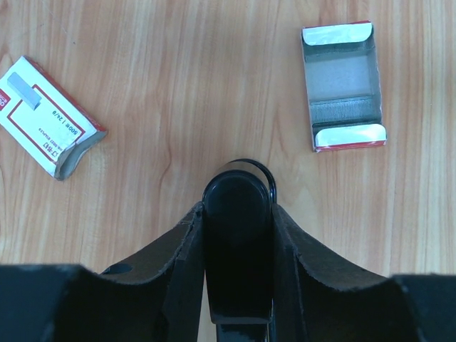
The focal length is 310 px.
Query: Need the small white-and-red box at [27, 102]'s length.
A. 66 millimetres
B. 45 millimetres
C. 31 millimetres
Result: A
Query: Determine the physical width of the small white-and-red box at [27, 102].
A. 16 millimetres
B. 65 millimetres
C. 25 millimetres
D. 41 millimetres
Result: D
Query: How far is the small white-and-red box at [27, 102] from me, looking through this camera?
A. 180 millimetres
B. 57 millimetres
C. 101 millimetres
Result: A
